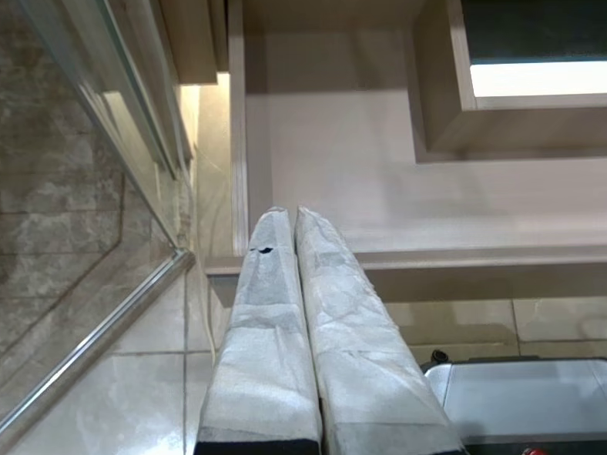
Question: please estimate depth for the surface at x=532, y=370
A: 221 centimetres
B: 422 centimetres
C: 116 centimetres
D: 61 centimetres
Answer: D

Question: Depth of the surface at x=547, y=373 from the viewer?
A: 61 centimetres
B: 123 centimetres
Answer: A

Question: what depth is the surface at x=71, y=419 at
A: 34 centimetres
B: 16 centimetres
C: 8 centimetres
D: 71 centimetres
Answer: D

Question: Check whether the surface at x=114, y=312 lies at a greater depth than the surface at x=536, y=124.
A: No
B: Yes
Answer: B

